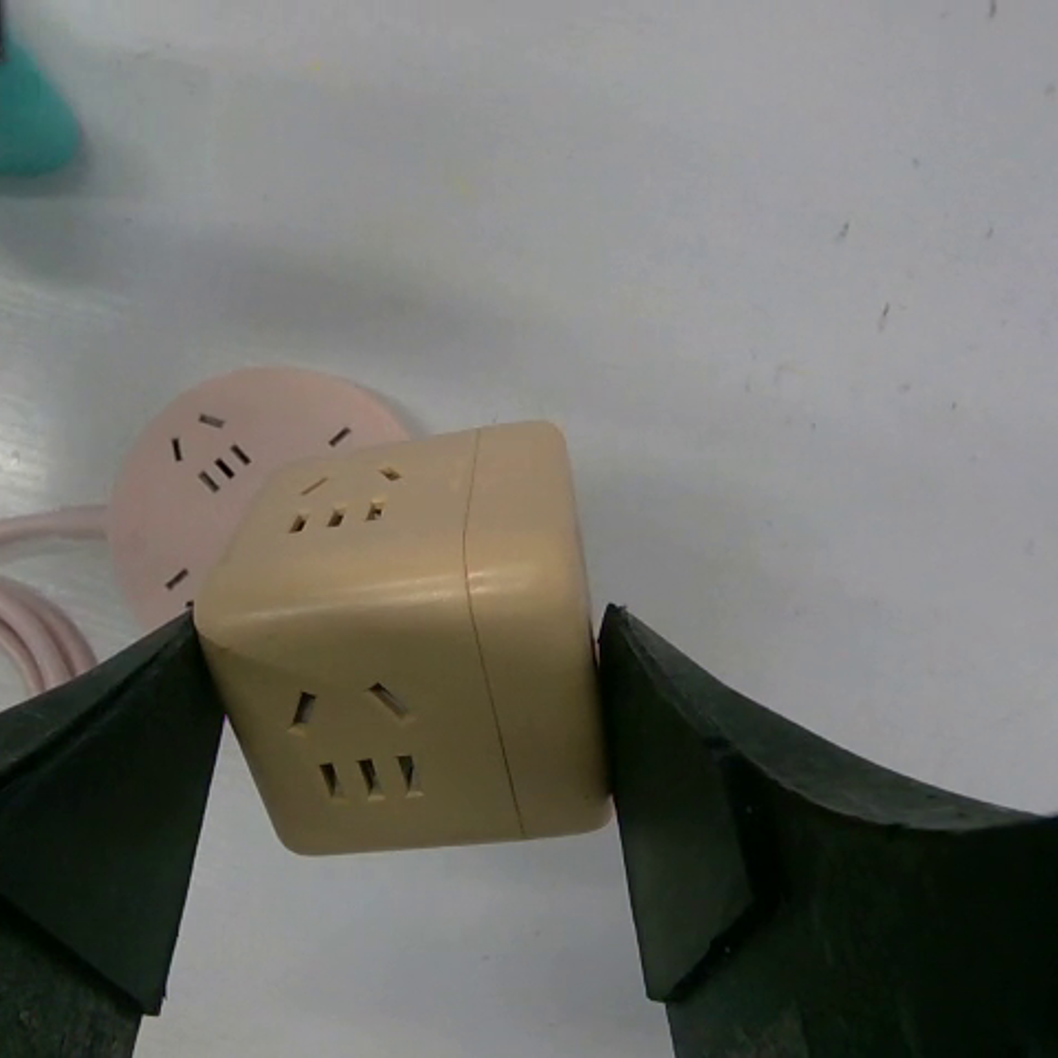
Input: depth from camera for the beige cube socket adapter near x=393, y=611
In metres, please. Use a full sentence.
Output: From the viewpoint of this photo, the beige cube socket adapter near x=393, y=611 is 0.12 m away.
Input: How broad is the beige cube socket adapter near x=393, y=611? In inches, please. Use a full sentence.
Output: Side to side, the width of the beige cube socket adapter near x=393, y=611 is about 2 in.
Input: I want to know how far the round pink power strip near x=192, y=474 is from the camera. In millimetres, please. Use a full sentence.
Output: The estimated depth of the round pink power strip near x=192, y=474 from the camera is 267 mm.
